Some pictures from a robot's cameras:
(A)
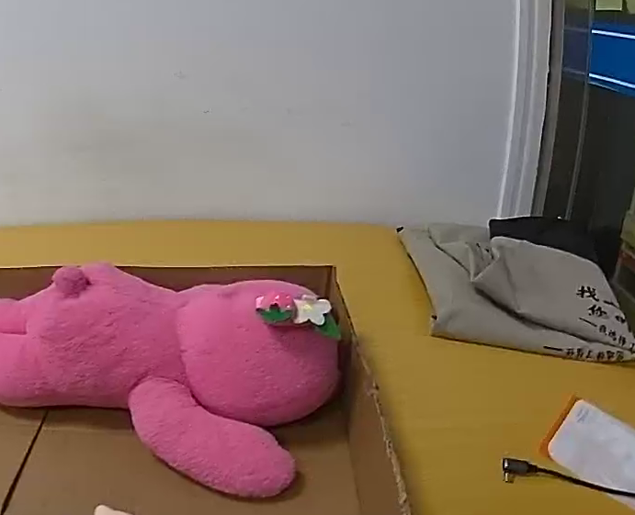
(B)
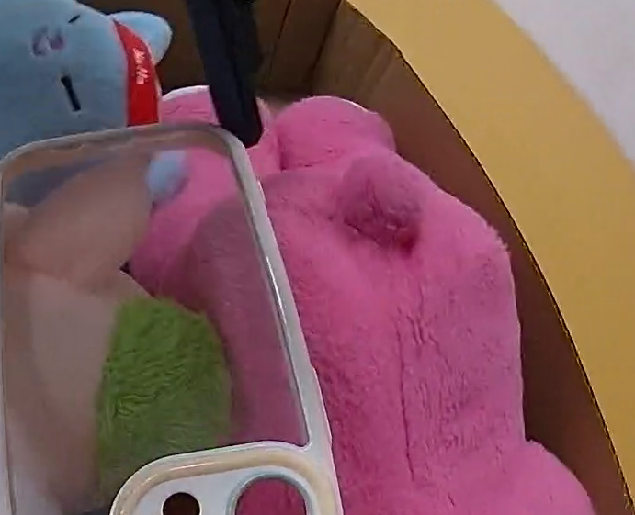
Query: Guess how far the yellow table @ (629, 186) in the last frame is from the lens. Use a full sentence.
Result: Along the camera's viewing axis, the yellow table @ (629, 186) in the last frame is 57.9 centimetres out.
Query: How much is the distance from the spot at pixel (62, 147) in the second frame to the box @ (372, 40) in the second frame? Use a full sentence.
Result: The 3D distance between the spot at pixel (62, 147) in the second frame and the box @ (372, 40) in the second frame comes to 22.8 centimetres.
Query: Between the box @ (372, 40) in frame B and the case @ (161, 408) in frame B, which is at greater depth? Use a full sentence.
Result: Between the box @ (372, 40) in frame B and the case @ (161, 408) in frame B, the one lying at greater depth is the box.
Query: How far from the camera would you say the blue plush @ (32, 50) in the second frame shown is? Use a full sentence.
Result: The range from the camera to the blue plush @ (32, 50) in the second frame shown is 19.8 centimetres.
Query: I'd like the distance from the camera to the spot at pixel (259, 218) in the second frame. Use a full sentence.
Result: The distance from the camera to the spot at pixel (259, 218) in the second frame is 15.4 centimetres.
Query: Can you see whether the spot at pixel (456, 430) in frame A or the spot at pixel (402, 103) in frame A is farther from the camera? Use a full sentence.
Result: Of the pair the spot at pixel (456, 430) in frame A and the spot at pixel (402, 103) in frame A, the one farther out is the spot at pixel (402, 103) in frame A.
